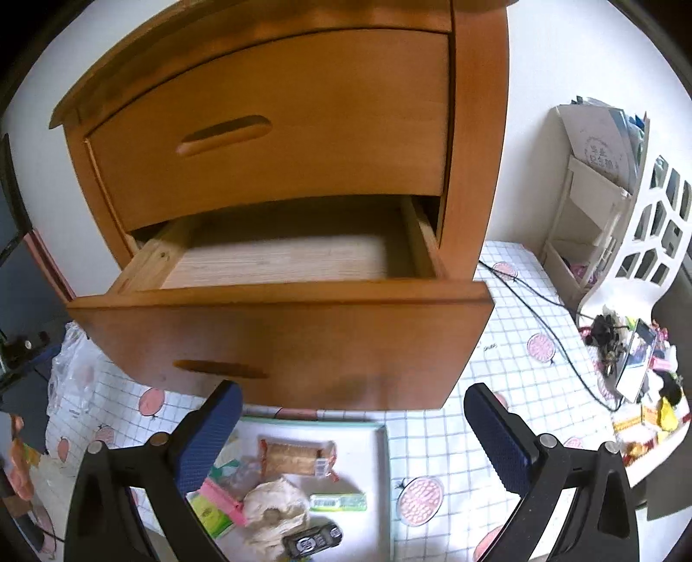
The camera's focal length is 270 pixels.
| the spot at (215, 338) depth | 16.2 centimeters. |
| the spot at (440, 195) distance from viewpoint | 21.1 centimeters. |
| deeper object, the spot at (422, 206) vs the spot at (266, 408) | The spot at (266, 408). |
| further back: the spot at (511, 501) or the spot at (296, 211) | The spot at (296, 211). |
